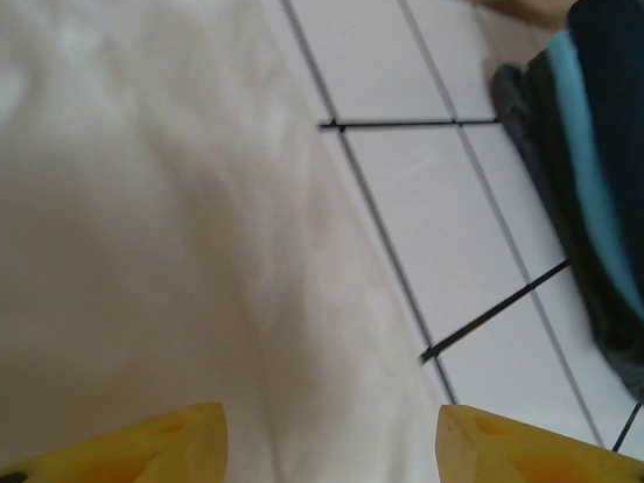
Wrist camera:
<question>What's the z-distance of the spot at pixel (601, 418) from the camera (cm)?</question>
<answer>roughly 24.8 centimetres</answer>
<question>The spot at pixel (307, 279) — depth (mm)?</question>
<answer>roughly 154 millimetres</answer>
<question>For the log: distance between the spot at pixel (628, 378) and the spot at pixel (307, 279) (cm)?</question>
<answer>roughly 23.3 centimetres</answer>
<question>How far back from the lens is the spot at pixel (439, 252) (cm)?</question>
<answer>roughly 20.7 centimetres</answer>
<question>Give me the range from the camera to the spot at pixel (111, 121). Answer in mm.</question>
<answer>roughly 130 millimetres</answer>
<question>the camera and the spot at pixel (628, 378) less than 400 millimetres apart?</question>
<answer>yes</answer>
